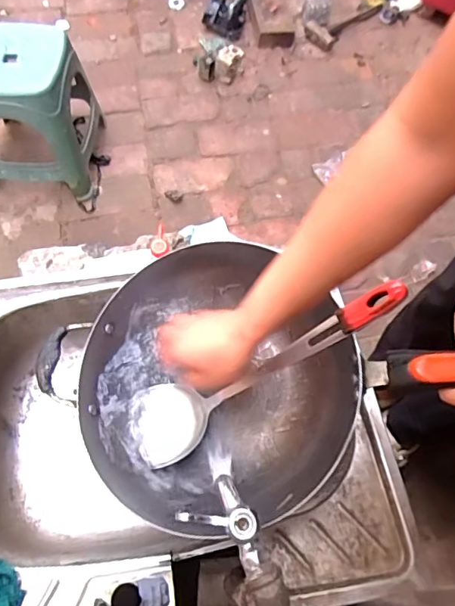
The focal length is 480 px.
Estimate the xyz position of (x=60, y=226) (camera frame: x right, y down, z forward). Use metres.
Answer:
(-0.427, -0.195, 1.197)

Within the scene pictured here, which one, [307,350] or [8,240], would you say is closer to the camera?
[307,350]

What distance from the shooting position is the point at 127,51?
1417mm

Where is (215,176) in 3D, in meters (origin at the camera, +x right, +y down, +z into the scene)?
(-0.034, -0.347, 1.301)

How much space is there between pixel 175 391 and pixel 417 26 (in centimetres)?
162.8

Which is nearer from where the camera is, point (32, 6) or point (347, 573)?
point (347, 573)

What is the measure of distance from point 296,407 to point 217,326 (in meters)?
0.182

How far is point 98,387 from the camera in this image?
601 millimetres

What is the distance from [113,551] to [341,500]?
11.14 inches

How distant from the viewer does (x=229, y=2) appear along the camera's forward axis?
152.2cm

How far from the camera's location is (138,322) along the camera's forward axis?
2.082 feet

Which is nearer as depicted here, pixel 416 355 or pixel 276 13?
pixel 416 355

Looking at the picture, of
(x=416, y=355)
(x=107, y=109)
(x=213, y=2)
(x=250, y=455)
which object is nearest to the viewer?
(x=416, y=355)

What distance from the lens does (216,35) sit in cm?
148.3

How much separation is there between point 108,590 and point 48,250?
2.166 ft

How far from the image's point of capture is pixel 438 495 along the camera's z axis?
3.479 feet

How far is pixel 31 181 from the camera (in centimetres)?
115.4

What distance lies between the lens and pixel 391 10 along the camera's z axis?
1.652 metres

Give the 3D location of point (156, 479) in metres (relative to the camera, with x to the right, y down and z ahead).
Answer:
(-0.083, 0.201, 0.573)

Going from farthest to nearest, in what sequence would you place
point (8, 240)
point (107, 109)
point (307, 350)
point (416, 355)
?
point (107, 109), point (8, 240), point (307, 350), point (416, 355)

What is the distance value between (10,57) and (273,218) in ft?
2.389

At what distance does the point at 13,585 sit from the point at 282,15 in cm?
165.4

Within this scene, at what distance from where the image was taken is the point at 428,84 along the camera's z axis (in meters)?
0.310
